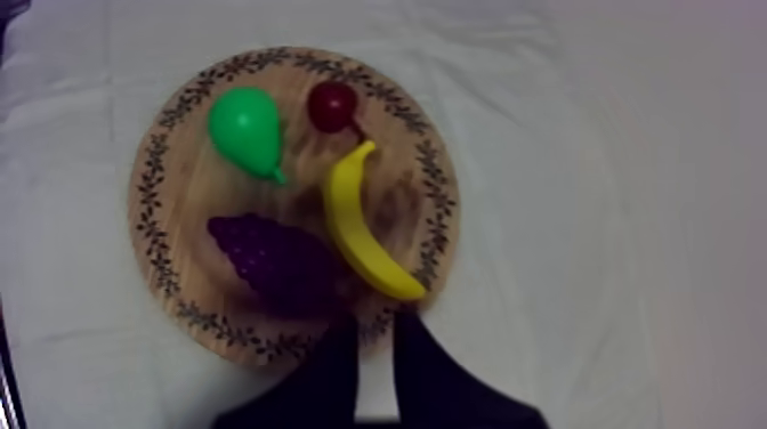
[request] Were the photo printed and hung upside down on a wall, which of the banana or the pear would be seen nearer the ceiling?
[reply] the banana
[request] If the image is revealed gradually from the bottom up, which of the pear or the banana appears first?
[reply] the banana
[request] Which way must the camera pan, left or right, for the pear to leave the frame without ever passing the middle?
[reply] right
